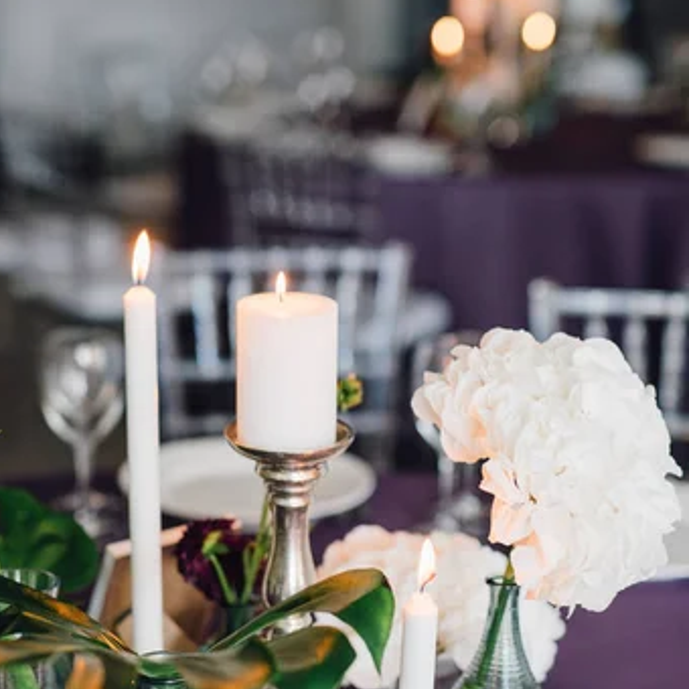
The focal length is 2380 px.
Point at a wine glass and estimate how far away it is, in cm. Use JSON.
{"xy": [84, 410], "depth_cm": 238.6}
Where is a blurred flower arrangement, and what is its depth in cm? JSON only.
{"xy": [446, 594], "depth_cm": 167.4}
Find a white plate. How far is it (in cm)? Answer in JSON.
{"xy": [240, 483], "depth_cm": 235.9}
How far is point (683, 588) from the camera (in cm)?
207.1
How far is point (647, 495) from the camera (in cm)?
151.6
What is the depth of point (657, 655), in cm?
193.3
